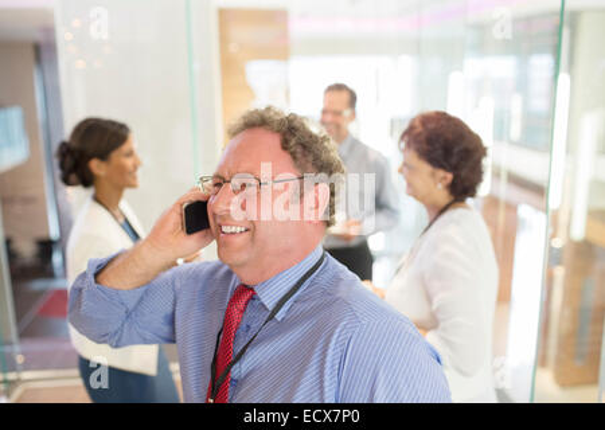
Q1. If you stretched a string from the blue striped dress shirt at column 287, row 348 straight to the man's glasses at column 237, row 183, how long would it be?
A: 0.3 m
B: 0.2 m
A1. A

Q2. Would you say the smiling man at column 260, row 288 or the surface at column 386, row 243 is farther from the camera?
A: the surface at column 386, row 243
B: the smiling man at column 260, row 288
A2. A

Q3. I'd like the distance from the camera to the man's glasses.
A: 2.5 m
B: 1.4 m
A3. B

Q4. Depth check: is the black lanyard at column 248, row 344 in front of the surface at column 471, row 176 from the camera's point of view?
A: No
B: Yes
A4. B

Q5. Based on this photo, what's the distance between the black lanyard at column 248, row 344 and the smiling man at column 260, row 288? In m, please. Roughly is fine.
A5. 0.1 m

